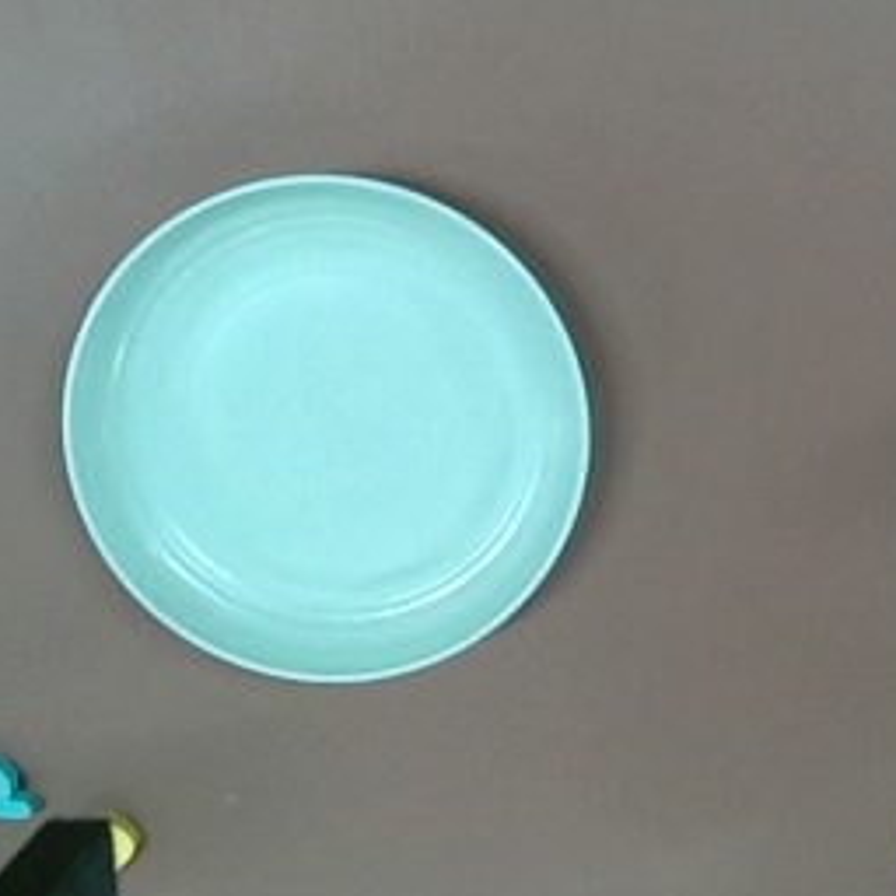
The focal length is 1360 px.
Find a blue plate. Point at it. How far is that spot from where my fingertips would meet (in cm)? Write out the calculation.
Where the fingertips would meet: at (524, 859), depth ≈ 16.4 cm
Blue plate: at (320, 404), depth ≈ 53.3 cm
Forward = object depth - fingertip depth = 53.3 - 16.4 = 36.9 cm
Right of the fingertips ≈ -10.5 cm
Down from the fingertips ≈ -4.5 cm
Total distance = √(forward² + right² + down²) = √(36.9² + (-10.5)² + (-4.5)²) = 38.6 cm
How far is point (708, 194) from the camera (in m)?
0.52
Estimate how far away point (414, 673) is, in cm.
56.2
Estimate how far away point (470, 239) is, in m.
0.51
